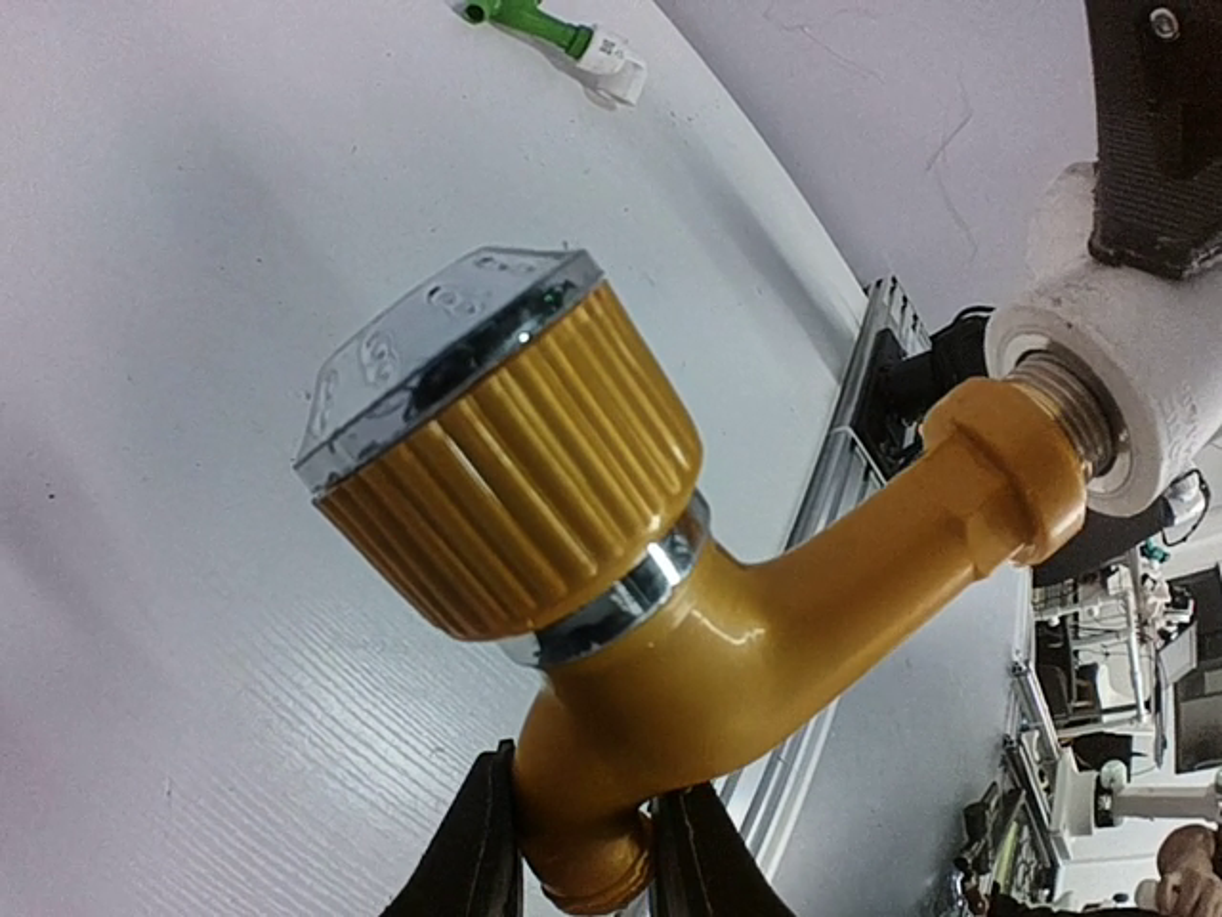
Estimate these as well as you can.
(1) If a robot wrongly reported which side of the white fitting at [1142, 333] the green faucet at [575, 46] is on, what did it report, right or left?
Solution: Right
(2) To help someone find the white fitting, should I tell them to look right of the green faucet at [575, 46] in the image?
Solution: Yes
